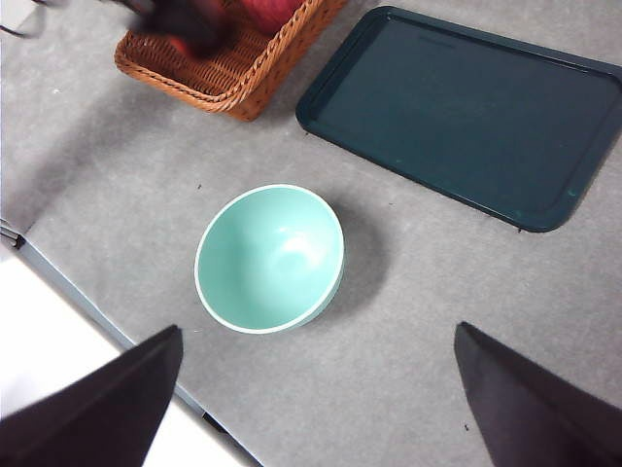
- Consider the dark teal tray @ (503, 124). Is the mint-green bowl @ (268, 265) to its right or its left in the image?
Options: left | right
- left
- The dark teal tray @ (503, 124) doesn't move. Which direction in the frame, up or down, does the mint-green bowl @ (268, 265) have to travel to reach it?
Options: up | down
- up
